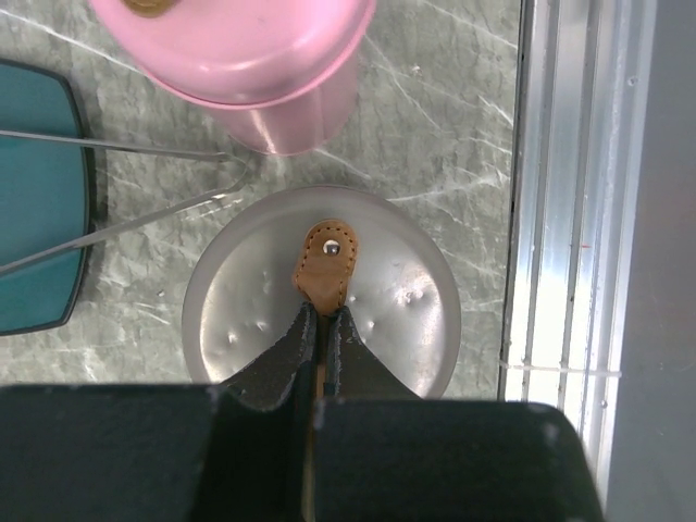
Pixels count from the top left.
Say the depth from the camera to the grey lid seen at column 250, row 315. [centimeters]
I'd say 15.2 cm.
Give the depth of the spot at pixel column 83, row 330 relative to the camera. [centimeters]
It's 31.2 cm away.
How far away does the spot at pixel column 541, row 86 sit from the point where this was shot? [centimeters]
30.5 cm or so.
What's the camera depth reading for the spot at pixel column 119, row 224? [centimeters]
The spot at pixel column 119, row 224 sits about 30.0 cm away.
